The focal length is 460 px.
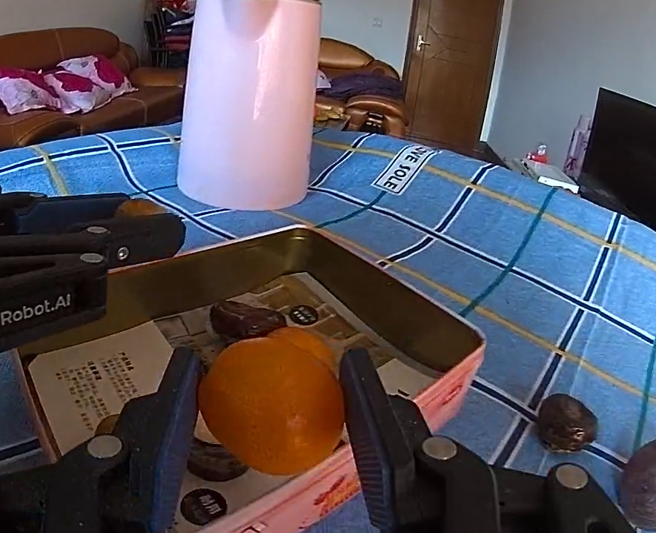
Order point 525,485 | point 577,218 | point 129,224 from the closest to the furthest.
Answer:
point 525,485, point 129,224, point 577,218

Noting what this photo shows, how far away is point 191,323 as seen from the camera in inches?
10.26

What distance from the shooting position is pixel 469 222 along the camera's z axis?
0.428m

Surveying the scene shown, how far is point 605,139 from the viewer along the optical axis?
1718 mm

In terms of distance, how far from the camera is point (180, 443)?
8.7 centimetres

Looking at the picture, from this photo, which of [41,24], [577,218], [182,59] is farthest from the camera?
[182,59]

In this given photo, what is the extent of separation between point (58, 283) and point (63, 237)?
0.029 meters

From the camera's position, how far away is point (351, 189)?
1.585ft

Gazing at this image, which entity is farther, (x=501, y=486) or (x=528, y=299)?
(x=528, y=299)

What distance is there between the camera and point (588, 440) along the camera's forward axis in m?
0.204

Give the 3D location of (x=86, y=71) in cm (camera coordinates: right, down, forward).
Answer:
(-148.4, -122.1, 236.5)

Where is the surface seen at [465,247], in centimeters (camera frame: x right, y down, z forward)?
(12.7, -1.6, 40.8)

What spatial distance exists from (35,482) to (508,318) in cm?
32.3

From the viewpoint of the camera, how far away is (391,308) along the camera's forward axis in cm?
26.6

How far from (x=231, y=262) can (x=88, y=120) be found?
2232mm

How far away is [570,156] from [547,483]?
256.8cm

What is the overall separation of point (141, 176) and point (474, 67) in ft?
14.085

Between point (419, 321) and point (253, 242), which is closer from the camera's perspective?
point (419, 321)

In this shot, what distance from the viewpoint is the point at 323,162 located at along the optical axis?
524mm

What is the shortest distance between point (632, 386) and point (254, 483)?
0.268 meters

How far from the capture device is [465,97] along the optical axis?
4118 mm

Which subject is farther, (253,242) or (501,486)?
(253,242)

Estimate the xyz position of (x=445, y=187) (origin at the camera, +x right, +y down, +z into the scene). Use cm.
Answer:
(12.3, -8.0, 45.9)
